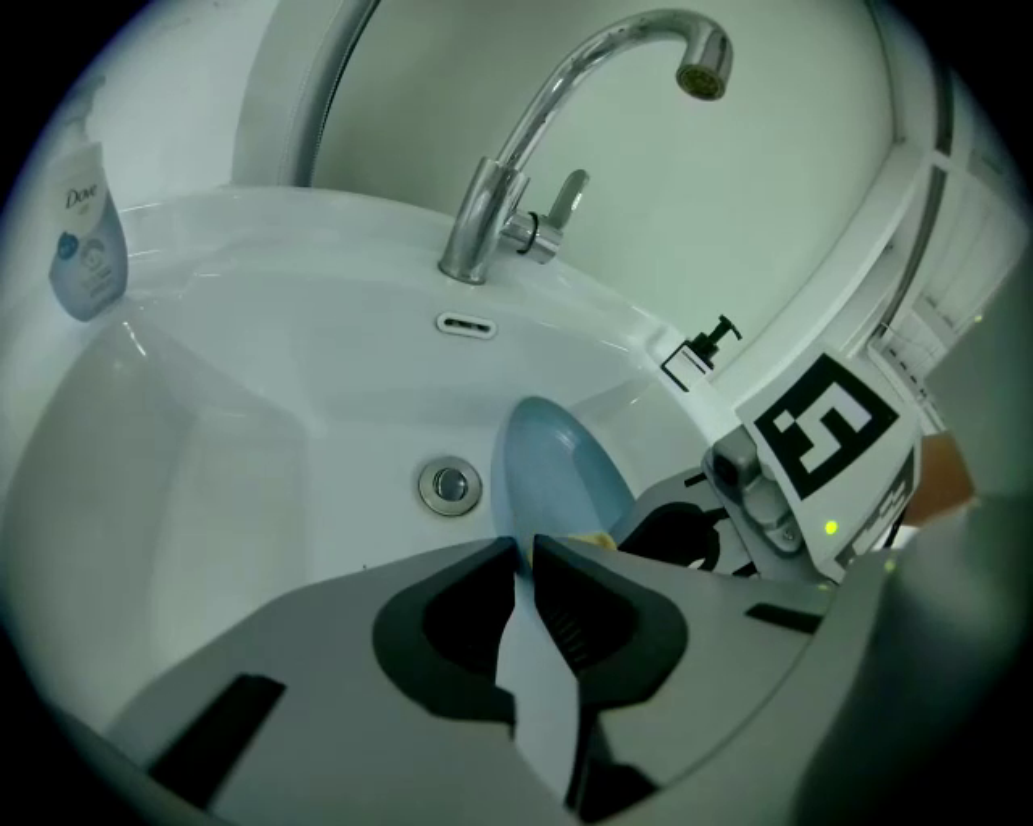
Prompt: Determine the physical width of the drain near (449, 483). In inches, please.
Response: Around 2.4 in across.

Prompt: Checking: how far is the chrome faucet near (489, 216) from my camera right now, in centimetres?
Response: The chrome faucet near (489, 216) sits about 16.8 cm away.

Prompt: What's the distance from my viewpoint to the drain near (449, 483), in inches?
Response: Maybe 9.1 in.

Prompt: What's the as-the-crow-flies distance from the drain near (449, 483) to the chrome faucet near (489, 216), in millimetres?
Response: Around 244 mm, point to point.

